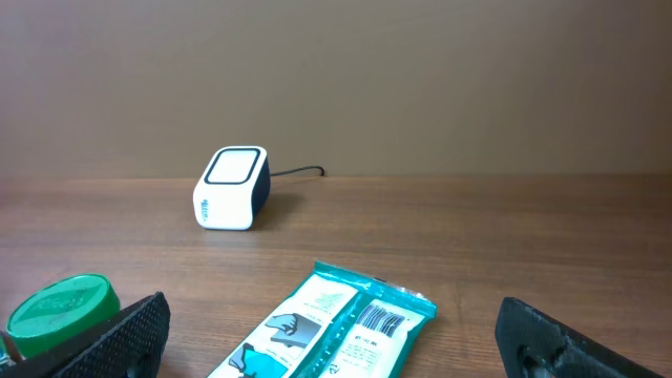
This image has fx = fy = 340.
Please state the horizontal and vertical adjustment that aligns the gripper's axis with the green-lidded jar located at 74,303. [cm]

left 19 and down 11

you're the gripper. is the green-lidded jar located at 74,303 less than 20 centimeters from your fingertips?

nope

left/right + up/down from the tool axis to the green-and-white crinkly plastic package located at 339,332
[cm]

right 0 and down 16

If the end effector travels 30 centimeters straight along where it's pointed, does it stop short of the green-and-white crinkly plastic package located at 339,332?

nope

